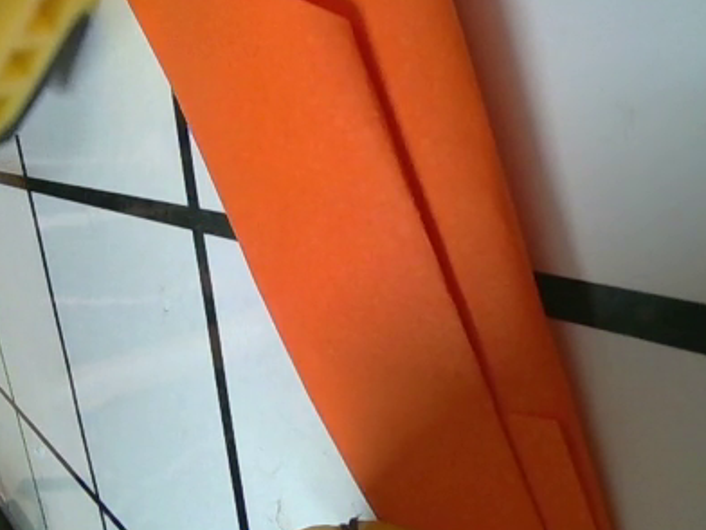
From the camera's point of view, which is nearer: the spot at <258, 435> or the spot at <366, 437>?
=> spot at <366, 437>
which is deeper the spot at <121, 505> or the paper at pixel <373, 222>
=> spot at <121, 505>
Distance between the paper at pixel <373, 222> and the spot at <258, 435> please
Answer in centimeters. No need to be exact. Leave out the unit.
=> 6
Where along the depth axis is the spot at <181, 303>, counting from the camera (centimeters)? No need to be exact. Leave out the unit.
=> 13
